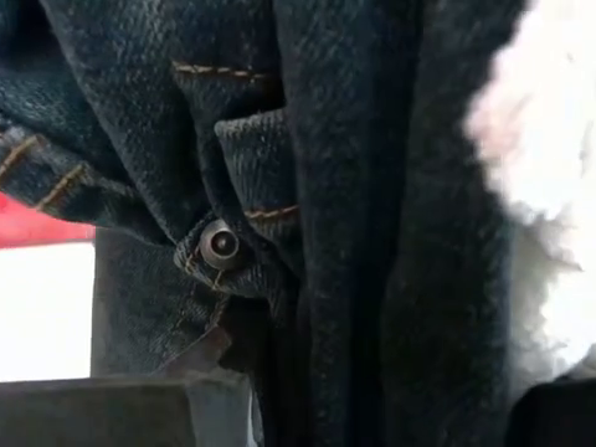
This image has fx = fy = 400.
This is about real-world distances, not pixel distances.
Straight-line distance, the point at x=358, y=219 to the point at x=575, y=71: 0.04 m.
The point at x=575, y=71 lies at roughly 0.05 m from the camera.
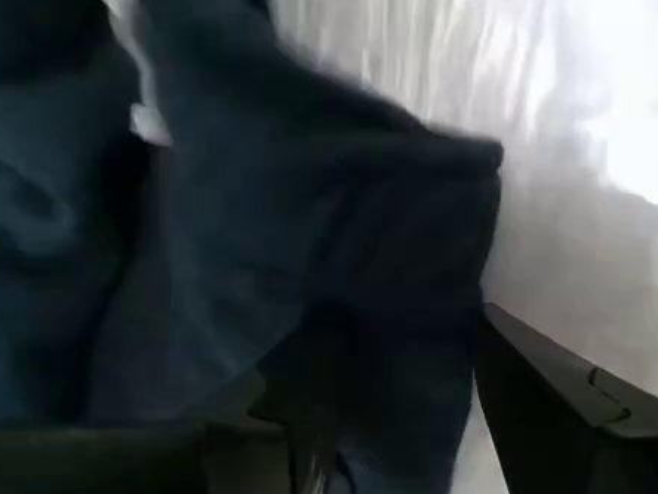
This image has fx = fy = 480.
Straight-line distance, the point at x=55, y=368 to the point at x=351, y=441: 0.09 m.
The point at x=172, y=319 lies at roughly 0.14 m from the camera.
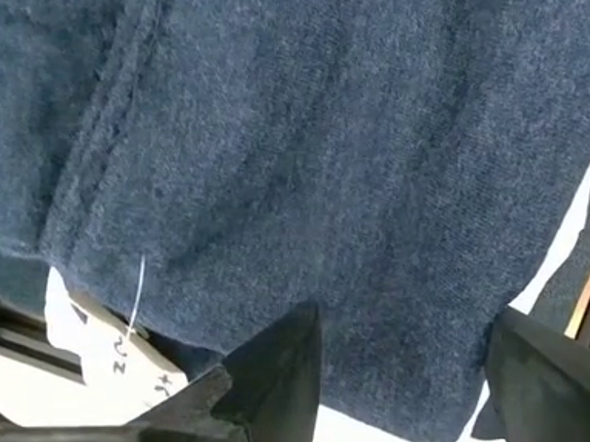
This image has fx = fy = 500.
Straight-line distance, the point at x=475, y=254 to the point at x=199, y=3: 0.08 m.
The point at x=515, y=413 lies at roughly 0.08 m from the camera.
